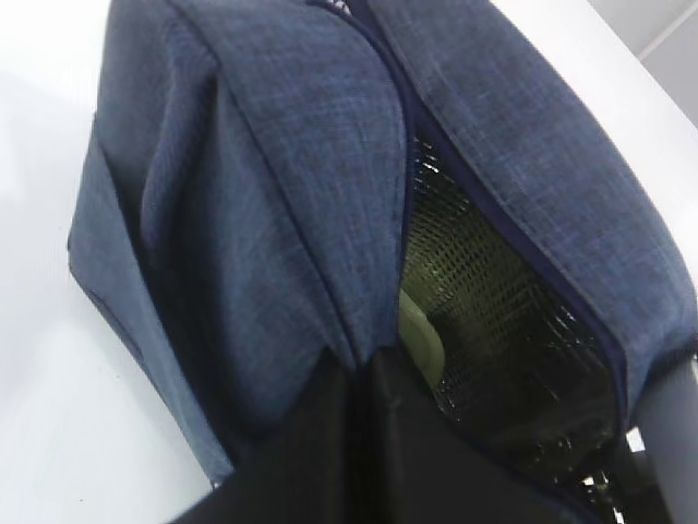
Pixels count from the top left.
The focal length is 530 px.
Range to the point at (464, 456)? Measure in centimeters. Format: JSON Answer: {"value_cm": 7.6}
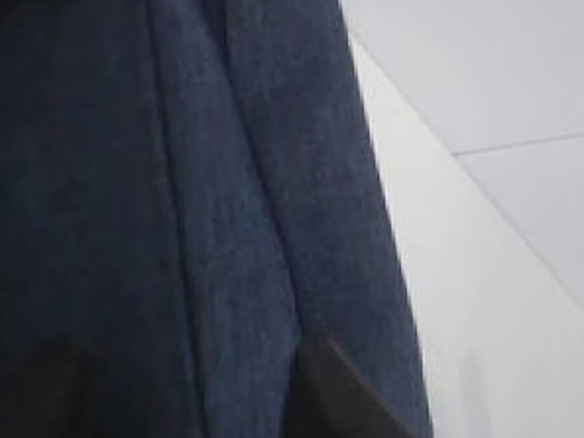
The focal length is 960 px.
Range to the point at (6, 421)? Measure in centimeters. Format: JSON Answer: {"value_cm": 9.4}
